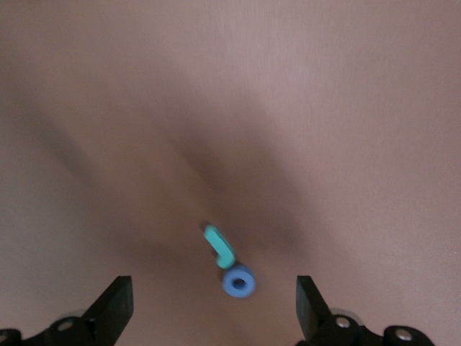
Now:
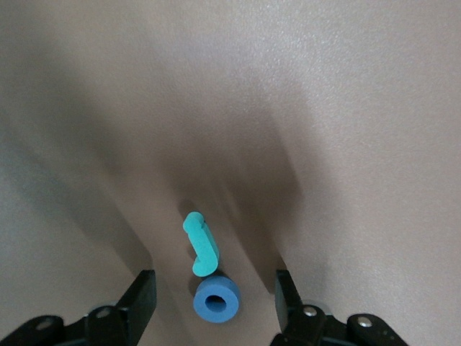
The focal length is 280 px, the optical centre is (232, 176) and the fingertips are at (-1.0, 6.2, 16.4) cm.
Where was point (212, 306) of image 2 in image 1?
[236, 286]
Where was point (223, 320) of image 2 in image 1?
[247, 294]
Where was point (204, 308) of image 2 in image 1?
[231, 288]
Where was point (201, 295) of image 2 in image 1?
[226, 279]
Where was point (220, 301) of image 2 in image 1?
[241, 282]
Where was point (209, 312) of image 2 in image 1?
[235, 290]
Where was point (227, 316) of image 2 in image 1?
[249, 292]
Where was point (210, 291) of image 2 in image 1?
[233, 276]
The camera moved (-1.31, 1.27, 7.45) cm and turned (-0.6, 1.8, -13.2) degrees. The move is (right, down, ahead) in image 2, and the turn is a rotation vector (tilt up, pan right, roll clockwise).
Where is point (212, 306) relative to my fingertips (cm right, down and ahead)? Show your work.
Same point in image 1: (236, 286)
Lens distortion: small
With the camera's turn undone = (236, 286) rotated by (0.6, -1.8, 13.2) degrees = (202, 280)
Parallax in y = 280 - 306 = -26 px
Pixels from centre = 280 - 176 = 104 px
Depth = (focal length * move down - pixels from centre * move ahead) / parallax = (280 * 1.27 - 104 * 7.45) / (-26) = (355.6 - 774.8) / (-26) = -419.2 / (-26) = 16.1 cm
Right of the camera = (x - centre x) * depth / focal length = (212 - 232) * 16.1 / 280 = -1.1 cm
Down from the camera = (y - centre y) * depth / focal length = (306 - 176) * 16.1 / 280 = 7.5 cm
Offset = (right, down, depth) - fingertips = (-1.1, 7.5, 16.1) - (-1.0, 6.2, 16.4) = (-0.1, 1.3, -0.3) cm
Between the fingers? maybe
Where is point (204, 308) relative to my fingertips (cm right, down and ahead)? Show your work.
Same point in image 1: (231, 288)
Lens distortion: small
With the camera's turn undone = (231, 288) rotated by (0.6, -1.8, 13.2) degrees = (197, 281)
Parallax in y = 281 - 308 = -27 px
Pixels from centre = 281 - 176 = 105 px
Depth = (focal length * move down - pixels from centre * move ahead) / parallax = (280 * 1.27 - 105 * 7.45) / (-27) = (355.6 - 782.25) / (-27) = -426.65 / (-27) = 15.8 cm
Right of the camera = (x - centre x) * depth / focal length = (204 - 232) * 15.8 / 280 = -1.6 cm
Down from the camera = (y - centre y) * depth / focal length = (308 - 176) * 15.8 / 280 = 7.4 cm
Offset = (right, down, depth) - fingertips = (-1.6, 7.4, 15.8) - (-1.0, 6.2, 16.4) = (-0.6, 1.2, -0.6) cm
Between the fingers? maybe
